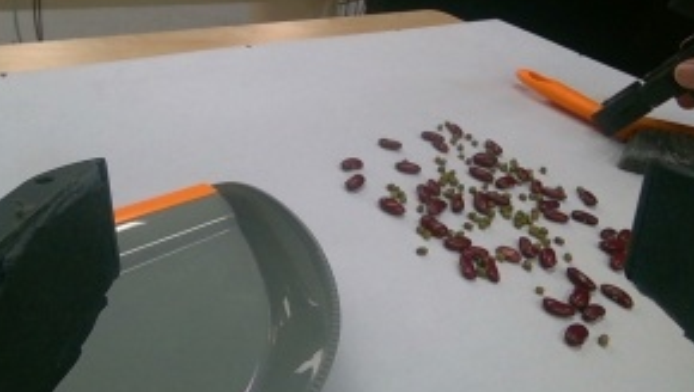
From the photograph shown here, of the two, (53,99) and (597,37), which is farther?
(597,37)

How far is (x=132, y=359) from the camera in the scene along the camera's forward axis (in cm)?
18.8

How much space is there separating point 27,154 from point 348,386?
21.3 cm

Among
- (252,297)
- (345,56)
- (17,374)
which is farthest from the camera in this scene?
(345,56)

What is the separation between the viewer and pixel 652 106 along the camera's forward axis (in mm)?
414

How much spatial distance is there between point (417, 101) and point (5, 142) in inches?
11.72

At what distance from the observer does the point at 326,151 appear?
338 mm

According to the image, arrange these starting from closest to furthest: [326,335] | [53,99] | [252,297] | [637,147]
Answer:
[326,335]
[252,297]
[53,99]
[637,147]

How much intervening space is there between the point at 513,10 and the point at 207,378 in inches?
45.83

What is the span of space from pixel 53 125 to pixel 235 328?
189 mm

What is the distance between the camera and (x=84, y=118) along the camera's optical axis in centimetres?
31.6

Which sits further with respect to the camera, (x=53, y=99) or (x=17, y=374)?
(x=53, y=99)

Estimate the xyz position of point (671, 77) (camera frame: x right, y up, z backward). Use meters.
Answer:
(0.243, 0.089, -0.398)

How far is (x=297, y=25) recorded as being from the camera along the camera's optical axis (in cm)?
60.3

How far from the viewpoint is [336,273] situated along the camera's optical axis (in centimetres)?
25.1

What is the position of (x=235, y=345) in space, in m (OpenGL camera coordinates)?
(-0.044, -0.058, -0.204)

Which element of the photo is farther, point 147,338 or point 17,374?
point 147,338

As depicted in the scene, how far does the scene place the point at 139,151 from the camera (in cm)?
29.7

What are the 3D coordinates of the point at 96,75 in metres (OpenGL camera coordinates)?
(-0.183, 0.088, -0.364)

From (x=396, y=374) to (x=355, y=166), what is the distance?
0.147 m

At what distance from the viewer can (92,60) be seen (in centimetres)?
42.0

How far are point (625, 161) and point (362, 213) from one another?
23.3cm

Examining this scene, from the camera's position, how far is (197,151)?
30.9 cm
